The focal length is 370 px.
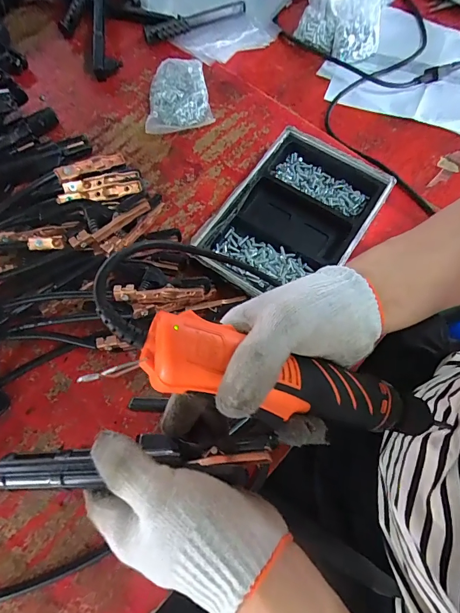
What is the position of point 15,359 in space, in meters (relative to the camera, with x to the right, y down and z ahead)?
(-0.239, 0.059, 0.409)

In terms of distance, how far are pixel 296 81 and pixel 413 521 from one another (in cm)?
58.4

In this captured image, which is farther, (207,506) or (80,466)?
(80,466)

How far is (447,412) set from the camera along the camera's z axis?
0.327 metres

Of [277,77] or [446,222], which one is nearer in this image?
[446,222]

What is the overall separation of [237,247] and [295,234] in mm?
82

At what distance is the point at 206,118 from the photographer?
522 mm

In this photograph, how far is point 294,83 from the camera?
1.830 ft

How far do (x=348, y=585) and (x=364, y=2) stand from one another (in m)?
0.744

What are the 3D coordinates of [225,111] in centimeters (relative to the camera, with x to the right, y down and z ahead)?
(-0.7, -28.3, 53.3)

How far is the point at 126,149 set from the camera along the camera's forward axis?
1.669 ft

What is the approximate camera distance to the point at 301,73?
57.2 cm

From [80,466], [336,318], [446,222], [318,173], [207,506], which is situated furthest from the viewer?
[318,173]

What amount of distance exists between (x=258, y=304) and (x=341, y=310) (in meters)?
0.055

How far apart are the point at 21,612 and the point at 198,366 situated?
0.315 metres

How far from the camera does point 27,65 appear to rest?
552 millimetres

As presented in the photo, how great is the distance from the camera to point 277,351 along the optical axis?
210 millimetres

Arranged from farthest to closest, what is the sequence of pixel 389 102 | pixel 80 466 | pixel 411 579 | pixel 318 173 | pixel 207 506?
pixel 389 102 → pixel 318 173 → pixel 411 579 → pixel 80 466 → pixel 207 506

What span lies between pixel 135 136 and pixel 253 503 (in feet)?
1.584

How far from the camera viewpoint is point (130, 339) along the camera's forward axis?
0.216 meters

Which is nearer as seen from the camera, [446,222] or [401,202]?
[446,222]

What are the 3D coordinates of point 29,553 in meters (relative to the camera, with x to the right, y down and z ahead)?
(-0.188, 0.232, 0.346)

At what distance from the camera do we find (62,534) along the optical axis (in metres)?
0.351
